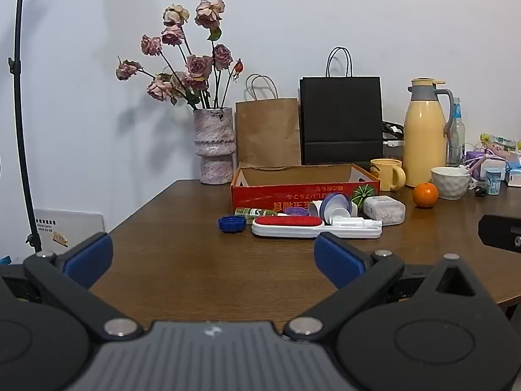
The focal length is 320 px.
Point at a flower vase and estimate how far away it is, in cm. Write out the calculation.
Position in the image: (215, 135)
Endpoints: (195, 147), (235, 145)
Apparent size = sqrt((235 - 195)^2 + (147 - 145)^2) = 40 px
Real size: about 12.7 cm
Distance = focal length * real size / apparent size = 320 * 12.7 / 40 = 101.6 cm
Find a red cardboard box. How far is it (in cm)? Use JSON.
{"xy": [285, 187], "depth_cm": 66.1}
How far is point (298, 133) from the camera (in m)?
0.98
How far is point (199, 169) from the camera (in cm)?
114.3
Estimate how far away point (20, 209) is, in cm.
134.1
